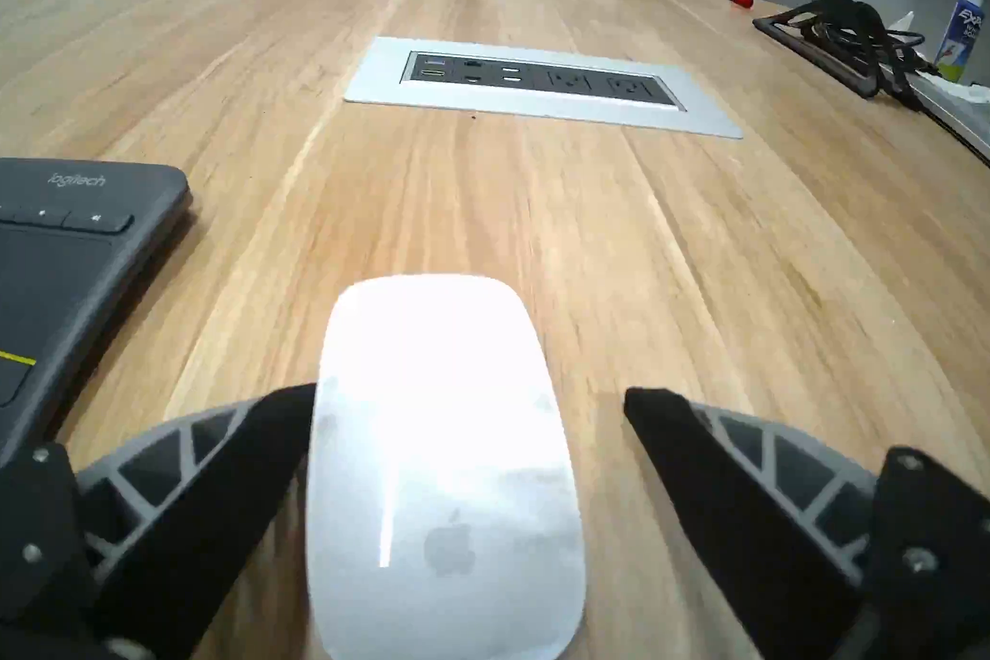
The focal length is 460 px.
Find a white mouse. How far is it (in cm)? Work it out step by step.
Position in the image: (442, 513)
Edge pixels: (307, 491), (573, 478)
Size in pixels = √((573 − 307)² + (491 − 478)²) = 266 px
Actual size ≈ 5.5 cm
Depth = focal length × actual size ÷ size in pixels = 460 × 5.5 ÷ 266 = 9.5 cm
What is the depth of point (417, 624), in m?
0.081
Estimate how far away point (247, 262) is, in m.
0.162
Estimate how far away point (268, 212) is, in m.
0.184
